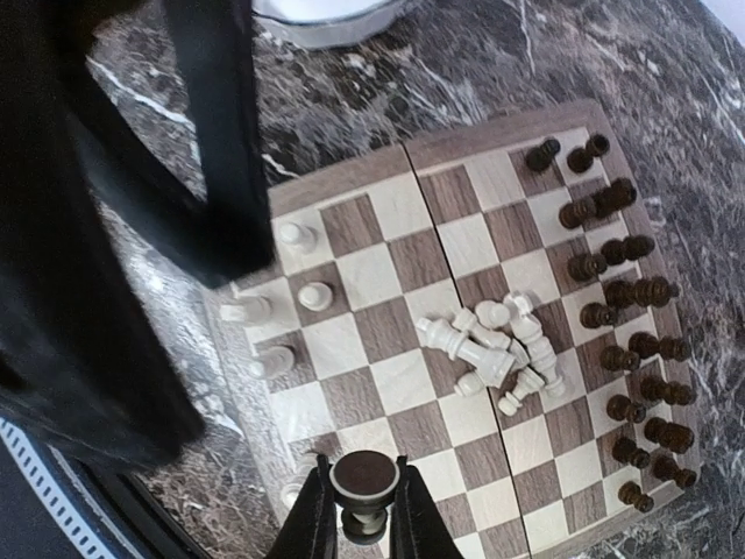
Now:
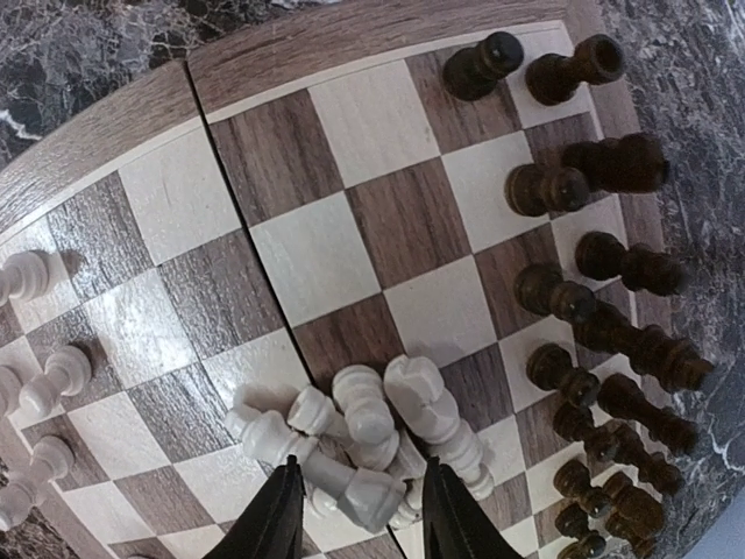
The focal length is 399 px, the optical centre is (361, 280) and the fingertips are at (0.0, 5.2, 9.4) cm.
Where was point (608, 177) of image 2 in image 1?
[608, 203]
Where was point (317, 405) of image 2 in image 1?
[467, 315]
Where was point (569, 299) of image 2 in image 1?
[592, 259]
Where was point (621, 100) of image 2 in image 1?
[622, 168]
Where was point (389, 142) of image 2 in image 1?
[502, 191]
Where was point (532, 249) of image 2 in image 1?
[575, 247]
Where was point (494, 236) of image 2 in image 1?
[554, 239]
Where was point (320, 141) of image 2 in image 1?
[470, 189]
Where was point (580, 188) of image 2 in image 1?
[591, 204]
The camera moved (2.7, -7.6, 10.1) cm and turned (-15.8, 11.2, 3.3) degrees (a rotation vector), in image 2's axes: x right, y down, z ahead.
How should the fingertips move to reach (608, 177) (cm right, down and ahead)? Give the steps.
In image 1: (608, 203)
Lens distortion: too large to triangulate
Depth by eye ~ 9.6 cm
Right of the camera ~ 7.0 cm
Down from the camera ~ -2.9 cm
Offset = (right, down, depth) - fingertips = (7.0, -2.9, 9.6) - (0.0, 5.2, 9.4) = (7.0, -8.1, 0.2) cm
Between the fingers? no
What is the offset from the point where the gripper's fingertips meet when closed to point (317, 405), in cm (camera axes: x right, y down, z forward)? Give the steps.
In image 1: (467, 315)
Lens distortion: small
Corrected for the turn = (467, 315) rotated by (15.8, -11.2, -3.3) degrees = (386, 200)
Parallax in y = 200 - 405 = -205 px
Pixels from centre = 200 - 280 = -80 px
Depth = (focal length * move down - pixels from centre * move ahead) / parallax = (399 * (-7.6) - (-80) * 10.1) / (-205) = (-3032.4 - (-808)) / (-205) = -2224.4 / (-205) = 10.9 cm
Right of the camera ~ -1.3 cm
Down from the camera ~ 3.5 cm
Offset = (right, down, depth) - fingertips = (-1.3, 3.5, 10.9) - (0.0, 5.2, 9.4) = (-1.3, -1.7, 1.5) cm
Between the fingers? no
